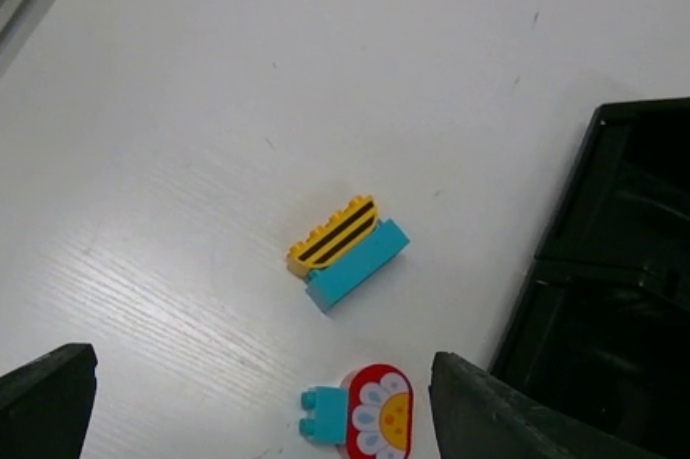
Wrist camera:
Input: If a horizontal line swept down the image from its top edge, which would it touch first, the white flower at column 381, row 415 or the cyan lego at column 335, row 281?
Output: The cyan lego.
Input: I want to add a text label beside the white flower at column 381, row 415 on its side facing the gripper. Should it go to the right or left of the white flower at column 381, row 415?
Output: Left.
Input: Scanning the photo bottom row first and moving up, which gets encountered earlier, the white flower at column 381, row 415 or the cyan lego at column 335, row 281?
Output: The white flower.
